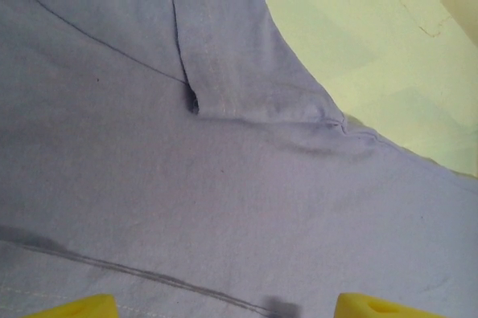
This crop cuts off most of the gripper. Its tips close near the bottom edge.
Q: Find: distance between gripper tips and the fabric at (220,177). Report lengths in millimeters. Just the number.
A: 96
